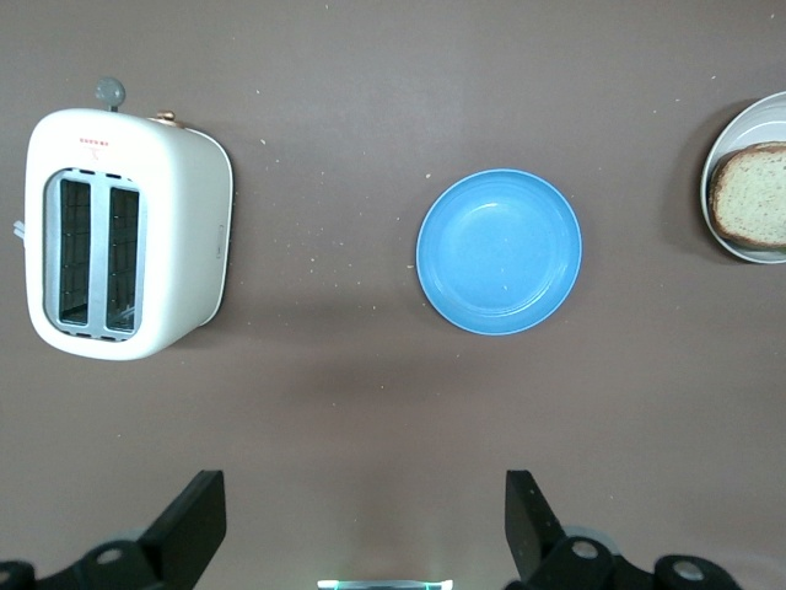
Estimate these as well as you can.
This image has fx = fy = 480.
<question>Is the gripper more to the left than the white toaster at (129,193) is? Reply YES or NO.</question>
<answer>NO.</answer>
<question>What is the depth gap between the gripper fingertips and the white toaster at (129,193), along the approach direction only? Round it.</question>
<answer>Roughly 29 centimetres.</answer>
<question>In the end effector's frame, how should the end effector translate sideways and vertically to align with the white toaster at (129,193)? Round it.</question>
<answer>24 centimetres left, 14 centimetres up.</answer>
